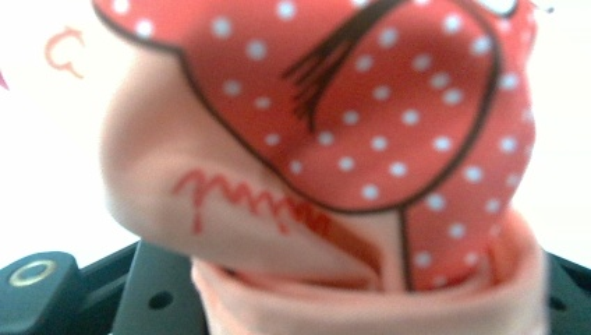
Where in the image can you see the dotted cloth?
(363, 117)

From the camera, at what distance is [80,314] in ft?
0.208

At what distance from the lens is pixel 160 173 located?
0.052 metres

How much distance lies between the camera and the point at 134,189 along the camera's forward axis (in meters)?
0.052

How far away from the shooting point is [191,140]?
5.2 cm

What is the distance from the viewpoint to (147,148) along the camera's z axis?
5.2 cm

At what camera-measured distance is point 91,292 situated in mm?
67
